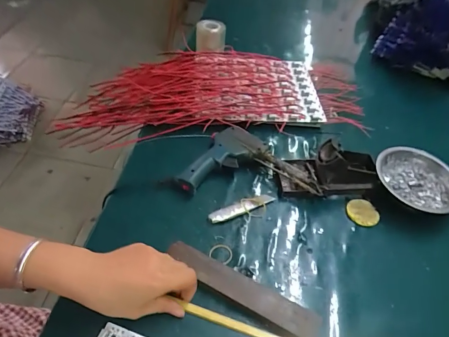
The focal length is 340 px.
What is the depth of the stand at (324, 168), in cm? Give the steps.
Endpoints: (278, 174), (375, 168)
Actual size ≈ 15.0 cm
Apparent size = √((375 - 278)² + (174 - 168)²) = 97 px
Distance from the camera = focal length × actual size / apparent size = 340 × 15.0 / 97 = 52.6 cm
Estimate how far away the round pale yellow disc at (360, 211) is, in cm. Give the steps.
Endpoints: (346, 213), (379, 213)
Actual size ≈ 4.9 cm
Apparent size = 379 - 346 = 33 px
Distance from the camera = focal length × actual size / apparent size = 340 × 4.9 / 33 = 50.5 cm
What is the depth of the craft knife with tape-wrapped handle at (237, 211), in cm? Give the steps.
Endpoints: (210, 221), (270, 195)
Actual size ≈ 9.6 cm
Apparent size = √((270 - 210)² + (221 - 195)²) = 65 px
Distance from the camera = focal length × actual size / apparent size = 340 × 9.6 / 65 = 50.2 cm
